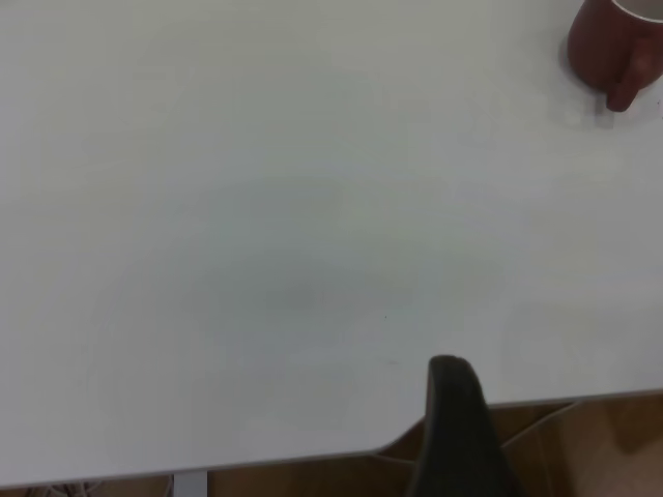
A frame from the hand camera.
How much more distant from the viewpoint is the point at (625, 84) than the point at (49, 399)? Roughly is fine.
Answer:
8cm
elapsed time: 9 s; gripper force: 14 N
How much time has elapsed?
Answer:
The elapsed time is 9 s.
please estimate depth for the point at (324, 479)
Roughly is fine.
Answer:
110cm
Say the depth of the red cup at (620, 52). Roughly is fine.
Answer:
53cm
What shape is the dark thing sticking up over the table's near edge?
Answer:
Long with a rounded tip
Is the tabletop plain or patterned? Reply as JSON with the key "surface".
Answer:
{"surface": "plain"}
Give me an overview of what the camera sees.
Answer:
The camera looks down on a mostly bare, pale tabletop with a dark red mug partly in view at the top right. A dark, blurry shape, likely part of the gripper, pokes in at the bottom. Past the table's near edge there is a brownish area with some thin, dark lines.
